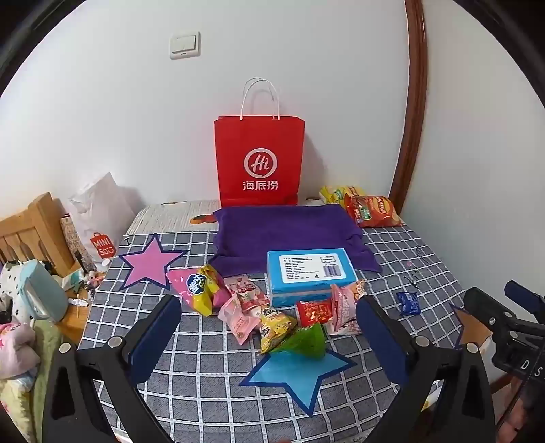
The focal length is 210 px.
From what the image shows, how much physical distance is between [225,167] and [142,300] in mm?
376

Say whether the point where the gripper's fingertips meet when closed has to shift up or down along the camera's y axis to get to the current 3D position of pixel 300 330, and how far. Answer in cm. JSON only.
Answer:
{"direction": "down", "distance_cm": 9.5}

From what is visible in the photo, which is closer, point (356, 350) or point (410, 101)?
point (356, 350)

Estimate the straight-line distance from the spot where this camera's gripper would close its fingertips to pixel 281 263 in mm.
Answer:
243

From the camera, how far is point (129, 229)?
52.9 cm

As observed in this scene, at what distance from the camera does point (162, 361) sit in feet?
0.829

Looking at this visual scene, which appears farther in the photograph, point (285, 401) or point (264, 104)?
point (264, 104)

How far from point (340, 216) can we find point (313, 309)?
0.310 meters

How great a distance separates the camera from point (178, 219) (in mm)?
574

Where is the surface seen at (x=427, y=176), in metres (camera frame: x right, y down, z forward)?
(0.599, -0.227, 0.597)

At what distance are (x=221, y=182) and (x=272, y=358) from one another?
44.4 cm

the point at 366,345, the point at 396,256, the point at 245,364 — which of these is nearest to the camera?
the point at 245,364

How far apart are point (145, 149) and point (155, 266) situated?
38.6 cm

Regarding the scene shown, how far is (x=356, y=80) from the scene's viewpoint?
0.498 metres

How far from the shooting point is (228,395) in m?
0.228

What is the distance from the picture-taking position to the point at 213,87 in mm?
469

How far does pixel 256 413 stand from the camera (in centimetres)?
20.7

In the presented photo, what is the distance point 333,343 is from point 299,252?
0.594ft

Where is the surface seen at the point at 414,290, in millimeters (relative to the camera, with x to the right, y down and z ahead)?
(330, 122, 382)

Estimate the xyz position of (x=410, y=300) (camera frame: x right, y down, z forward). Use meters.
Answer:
(0.294, 0.131, 0.348)

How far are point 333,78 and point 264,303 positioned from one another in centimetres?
66.3

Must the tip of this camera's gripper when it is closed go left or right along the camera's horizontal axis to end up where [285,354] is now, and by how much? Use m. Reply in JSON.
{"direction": "right", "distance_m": 0.026}

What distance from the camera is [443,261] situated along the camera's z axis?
0.559m

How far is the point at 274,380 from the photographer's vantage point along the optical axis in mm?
250

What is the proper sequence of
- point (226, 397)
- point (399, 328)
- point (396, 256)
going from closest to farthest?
1. point (399, 328)
2. point (226, 397)
3. point (396, 256)

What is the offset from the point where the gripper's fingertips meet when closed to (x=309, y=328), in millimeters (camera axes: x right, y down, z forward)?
(55, 91, 134)

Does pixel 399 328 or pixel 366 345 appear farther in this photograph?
pixel 366 345
